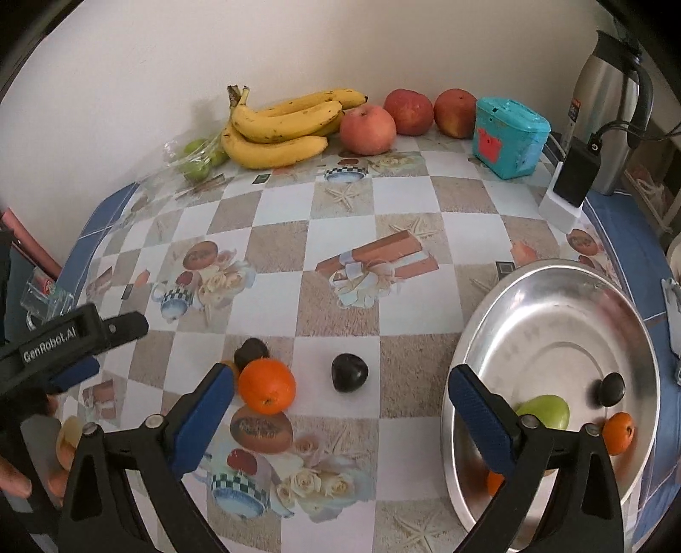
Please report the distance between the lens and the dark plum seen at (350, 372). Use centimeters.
16.2cm.
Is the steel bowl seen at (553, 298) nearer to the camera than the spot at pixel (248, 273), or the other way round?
The steel bowl seen at (553, 298).
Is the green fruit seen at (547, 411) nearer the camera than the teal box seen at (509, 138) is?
Yep.
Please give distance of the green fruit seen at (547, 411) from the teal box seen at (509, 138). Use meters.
0.266m.
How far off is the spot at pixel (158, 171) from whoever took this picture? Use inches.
12.6in.
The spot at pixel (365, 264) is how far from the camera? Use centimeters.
22.3cm.
